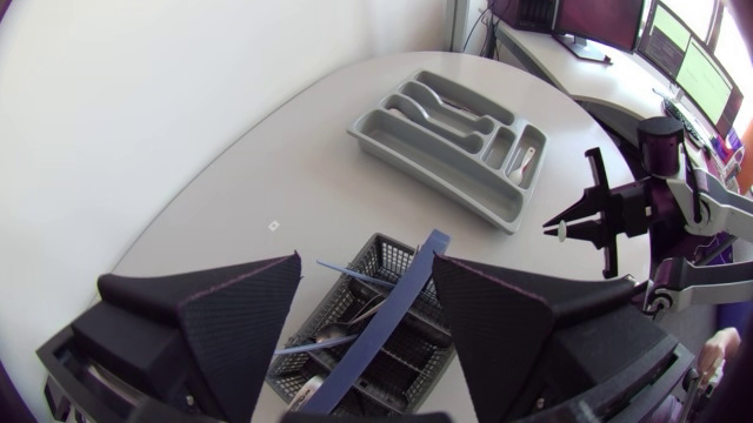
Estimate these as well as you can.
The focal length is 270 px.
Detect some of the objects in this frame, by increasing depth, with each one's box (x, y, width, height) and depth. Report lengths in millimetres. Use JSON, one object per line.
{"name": "metal spoon", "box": [314, 297, 72, 46], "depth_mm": 275}
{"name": "dark grey cutlery basket", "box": [267, 234, 187, 182], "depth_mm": 313}
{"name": "white spoon", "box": [508, 147, 27, 39], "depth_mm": 461}
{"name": "grey cutlery tray", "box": [347, 70, 200, 164], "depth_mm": 513}

